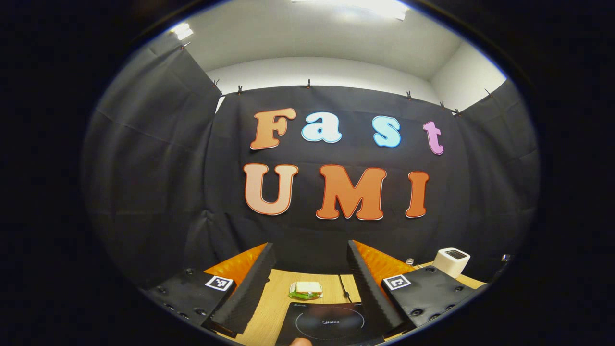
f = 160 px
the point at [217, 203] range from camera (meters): 0.77
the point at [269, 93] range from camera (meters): 0.91
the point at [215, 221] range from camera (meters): 0.73
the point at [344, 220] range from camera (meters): 0.73
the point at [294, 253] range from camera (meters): 0.74
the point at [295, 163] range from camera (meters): 0.77
